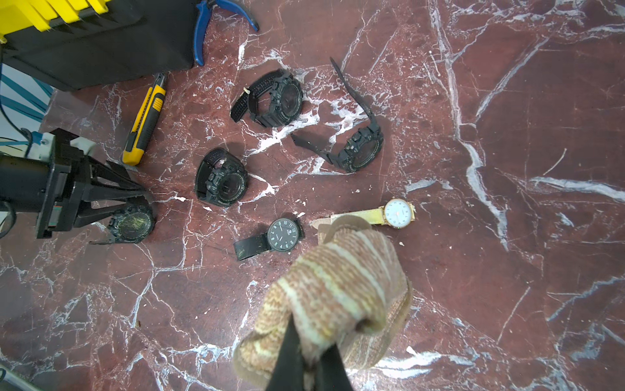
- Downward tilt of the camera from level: 73 degrees
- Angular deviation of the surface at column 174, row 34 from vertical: 4 degrees
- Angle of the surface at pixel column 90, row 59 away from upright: 6 degrees
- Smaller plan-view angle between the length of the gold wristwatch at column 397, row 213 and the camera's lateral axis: 1 degree
